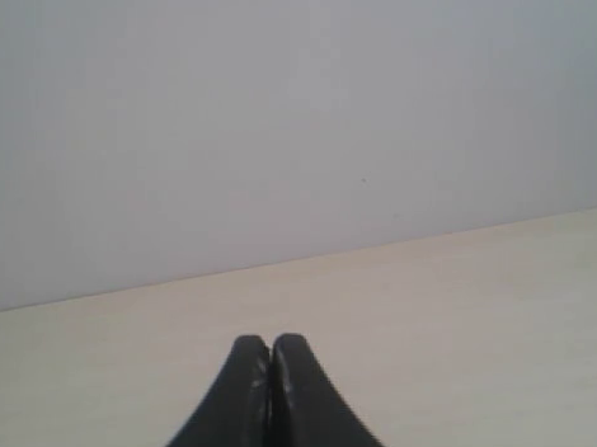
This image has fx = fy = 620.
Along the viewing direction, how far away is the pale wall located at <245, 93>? 60.6 centimeters
